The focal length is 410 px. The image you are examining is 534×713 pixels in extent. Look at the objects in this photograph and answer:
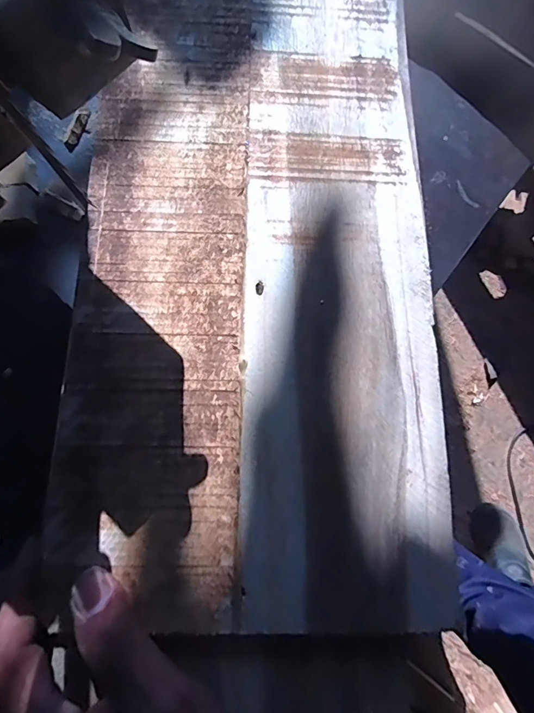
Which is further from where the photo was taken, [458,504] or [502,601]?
[458,504]

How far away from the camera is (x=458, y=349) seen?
1164 millimetres

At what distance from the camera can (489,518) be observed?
3.614 ft

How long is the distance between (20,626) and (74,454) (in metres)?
0.066

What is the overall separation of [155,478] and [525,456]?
3.954ft

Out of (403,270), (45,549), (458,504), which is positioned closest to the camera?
(45,549)

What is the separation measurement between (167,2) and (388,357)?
0.268 m

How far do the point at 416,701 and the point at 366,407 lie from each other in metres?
1.110

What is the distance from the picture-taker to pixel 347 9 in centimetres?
23.9

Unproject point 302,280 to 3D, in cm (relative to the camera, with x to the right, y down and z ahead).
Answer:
(2.0, -4.4, 22.2)

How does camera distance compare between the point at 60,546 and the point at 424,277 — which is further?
the point at 424,277

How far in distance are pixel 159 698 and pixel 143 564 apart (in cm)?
4.6

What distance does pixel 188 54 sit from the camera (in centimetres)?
22.8

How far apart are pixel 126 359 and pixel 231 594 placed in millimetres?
120

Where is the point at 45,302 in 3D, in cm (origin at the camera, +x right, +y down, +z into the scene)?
(-13.5, -3.5, 24.2)

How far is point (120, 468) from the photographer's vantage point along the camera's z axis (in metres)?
0.209

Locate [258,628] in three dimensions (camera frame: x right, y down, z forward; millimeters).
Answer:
(-4, 119, 210)

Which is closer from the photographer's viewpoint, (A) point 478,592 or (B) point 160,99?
(B) point 160,99

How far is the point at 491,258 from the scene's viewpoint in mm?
1192

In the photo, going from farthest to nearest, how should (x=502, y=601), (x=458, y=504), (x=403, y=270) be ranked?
(x=458, y=504), (x=502, y=601), (x=403, y=270)

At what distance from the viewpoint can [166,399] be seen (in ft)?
0.702

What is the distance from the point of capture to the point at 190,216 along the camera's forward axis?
0.221 metres

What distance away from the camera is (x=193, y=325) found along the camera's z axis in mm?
218
